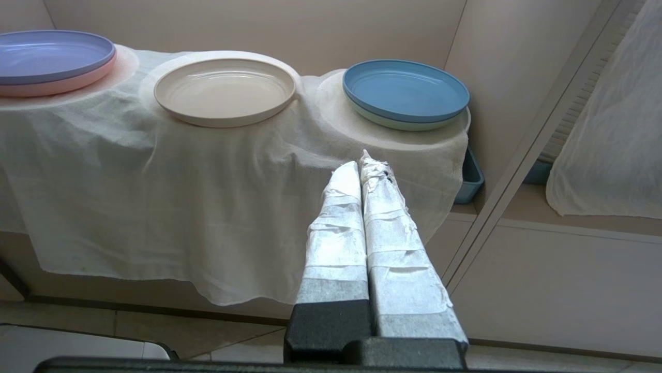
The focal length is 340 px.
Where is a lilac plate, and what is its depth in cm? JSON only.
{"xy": [49, 55], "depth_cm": 52.3}
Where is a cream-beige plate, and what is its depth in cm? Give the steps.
Position in the image: (221, 94)
Edge pixels: (154, 93), (294, 93)
Apparent span = 294 - 154 = 140 px
Physical span ≈ 19.5 cm
Distance = focal length · physical span / apparent span = 340 · 19.5 / 140 = 47.4 cm
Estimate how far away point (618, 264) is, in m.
0.527
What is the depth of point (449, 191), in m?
0.454
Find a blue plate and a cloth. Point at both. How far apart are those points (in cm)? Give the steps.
Blue plate: at (403, 89), depth ≈ 54.6 cm
Cloth: at (152, 197), depth ≈ 45.7 cm
Offset across the image ≈ 40.2 cm
Depth offset = 54.6 - 45.7 = 8.9 cm
Distance = √(offset across the image² + depth offset²) = √(40.2² + 8.9²) = 41.2 cm
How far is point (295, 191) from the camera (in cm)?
45.7
